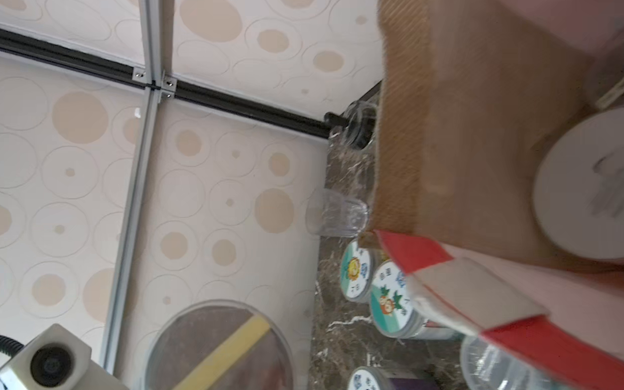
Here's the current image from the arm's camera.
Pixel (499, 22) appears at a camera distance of 9.9 inches.
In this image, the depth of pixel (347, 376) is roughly 22.8 inches.
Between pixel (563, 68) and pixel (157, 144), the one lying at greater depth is pixel (157, 144).
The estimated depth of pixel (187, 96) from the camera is 29.9 inches.
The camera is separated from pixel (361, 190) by 26.1 inches.
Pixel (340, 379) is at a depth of 23.6 inches.
